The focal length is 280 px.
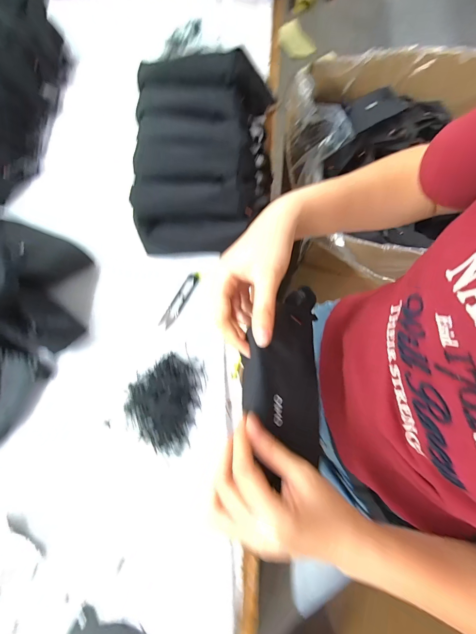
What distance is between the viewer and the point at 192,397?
377mm

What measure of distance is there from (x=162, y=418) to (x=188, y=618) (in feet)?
0.869

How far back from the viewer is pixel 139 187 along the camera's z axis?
1.295ft

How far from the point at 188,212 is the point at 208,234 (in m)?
0.043

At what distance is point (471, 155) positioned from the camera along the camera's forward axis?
22.0 cm

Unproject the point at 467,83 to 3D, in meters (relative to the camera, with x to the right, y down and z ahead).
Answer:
(0.654, -0.666, 0.792)

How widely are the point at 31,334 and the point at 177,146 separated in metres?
0.316

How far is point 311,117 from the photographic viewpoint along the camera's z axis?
70.8 cm

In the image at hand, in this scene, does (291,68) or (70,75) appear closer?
(70,75)

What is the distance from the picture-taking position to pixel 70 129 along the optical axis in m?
0.532

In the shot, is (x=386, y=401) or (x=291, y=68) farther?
(x=291, y=68)

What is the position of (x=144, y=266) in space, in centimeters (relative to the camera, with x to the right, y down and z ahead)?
(-15.0, -8.1, 44.4)

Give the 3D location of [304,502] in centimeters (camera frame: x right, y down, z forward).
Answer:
(4.8, 13.5, 20.1)

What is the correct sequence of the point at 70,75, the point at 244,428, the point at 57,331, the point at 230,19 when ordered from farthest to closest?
1. the point at 230,19
2. the point at 70,75
3. the point at 57,331
4. the point at 244,428

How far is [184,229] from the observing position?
1.308 ft

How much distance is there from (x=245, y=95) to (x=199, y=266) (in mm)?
287

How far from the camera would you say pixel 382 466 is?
28.8 cm

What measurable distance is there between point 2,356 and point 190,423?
0.915 ft

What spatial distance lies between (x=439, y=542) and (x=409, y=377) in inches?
6.10

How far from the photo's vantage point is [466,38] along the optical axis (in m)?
1.642

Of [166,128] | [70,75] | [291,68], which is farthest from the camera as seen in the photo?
[291,68]

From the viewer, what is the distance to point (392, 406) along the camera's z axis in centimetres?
26.4

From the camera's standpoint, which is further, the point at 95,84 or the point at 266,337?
the point at 95,84
